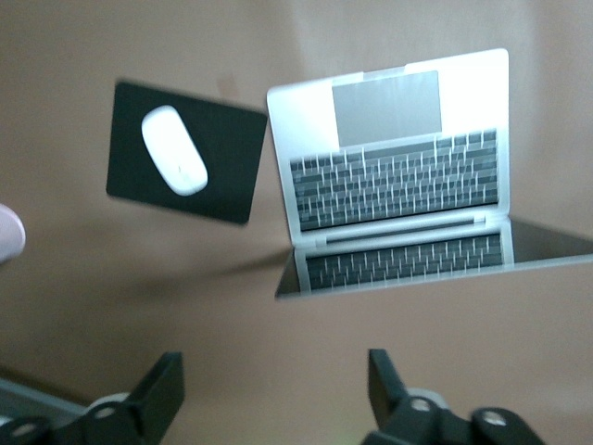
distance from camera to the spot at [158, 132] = 464 millimetres
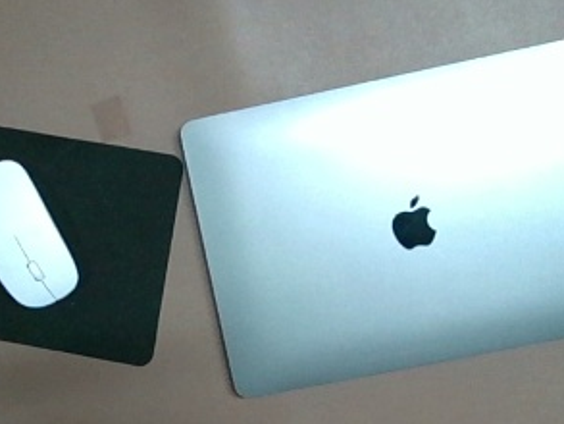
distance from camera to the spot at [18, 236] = 532 millimetres
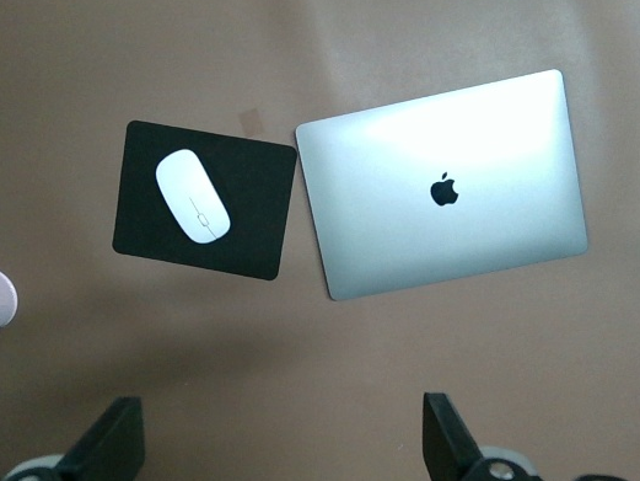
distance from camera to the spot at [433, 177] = 542 millimetres
